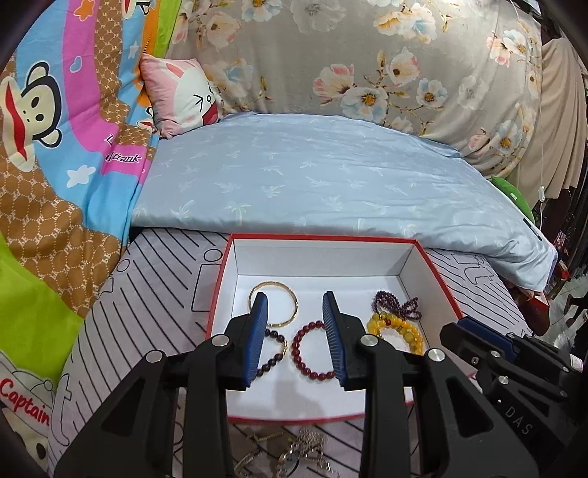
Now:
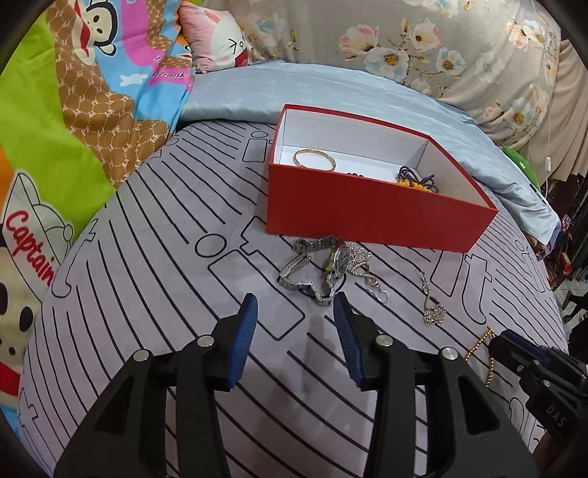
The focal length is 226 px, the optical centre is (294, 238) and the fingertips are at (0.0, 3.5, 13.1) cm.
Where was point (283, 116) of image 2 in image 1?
[231, 247]
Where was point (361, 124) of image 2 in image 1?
[328, 246]
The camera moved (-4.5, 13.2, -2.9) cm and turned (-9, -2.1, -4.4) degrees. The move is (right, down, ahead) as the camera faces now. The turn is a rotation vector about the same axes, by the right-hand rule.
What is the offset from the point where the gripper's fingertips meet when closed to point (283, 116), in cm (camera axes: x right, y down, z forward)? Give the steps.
Same point in image 1: (231, 247)
Lens distortion: too large to triangulate
Depth ≈ 25.3 cm
Right of the camera ≈ -1.3 cm
Down from the camera ≈ -15.2 cm
From the fingertips = (right, down, depth) - fingertips = (-1.3, -15.2, 25.3) - (0.0, 3.5, 13.1) = (-1.3, -18.7, 12.2) cm
Between the fingers? no
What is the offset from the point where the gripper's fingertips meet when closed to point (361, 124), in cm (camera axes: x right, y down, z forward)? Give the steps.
Same point in image 1: (328, 246)
Lens distortion: too large to triangulate
Depth ≈ 28.0 cm
Right of the camera ≈ 9.4 cm
Down from the camera ≈ -16.0 cm
From the fingertips = (right, down, depth) - fingertips = (9.4, -16.0, 28.0) - (0.0, 3.5, 13.1) = (9.4, -19.5, 14.9) cm
Between the fingers? no
